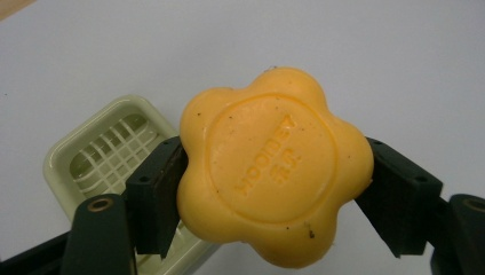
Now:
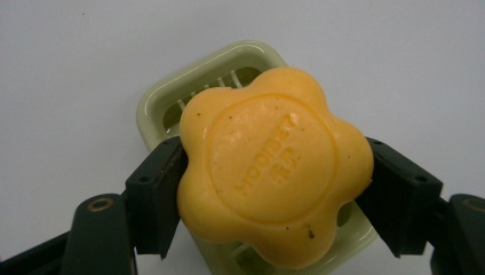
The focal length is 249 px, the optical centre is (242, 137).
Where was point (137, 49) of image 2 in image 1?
[53, 115]
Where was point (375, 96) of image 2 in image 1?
hidden
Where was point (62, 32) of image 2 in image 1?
out of view
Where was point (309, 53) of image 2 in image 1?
[189, 90]
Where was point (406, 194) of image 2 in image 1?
on the gripper
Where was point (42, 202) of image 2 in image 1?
out of view
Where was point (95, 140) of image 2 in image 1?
[23, 195]
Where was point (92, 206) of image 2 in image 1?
on the gripper
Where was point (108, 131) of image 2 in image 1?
[33, 185]
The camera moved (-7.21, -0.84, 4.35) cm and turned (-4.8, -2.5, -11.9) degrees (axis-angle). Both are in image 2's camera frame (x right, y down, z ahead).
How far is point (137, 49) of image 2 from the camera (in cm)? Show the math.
In image 1: (53, 115)
Lens distortion: small
With the camera's turn undone = (53, 115) rotated by (4.8, 2.5, 11.9) degrees = (77, 58)
Disparity in x = 77 − 137 = -60 px
Pixels from centre = 77 − 242 = -165 px
Depth = (focal length × move right − pixels from centre × move ahead) / disparity = (249 × (-7.21) − (-165) × 4.35) / (-60) = (-1795.29 − (-717.75)) / (-60) = -1077.54 / (-60) = 18.0 cm
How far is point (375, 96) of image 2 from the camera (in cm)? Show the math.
In image 1: hidden, so can't triangulate
Estimated depth ≈ 16.3 cm
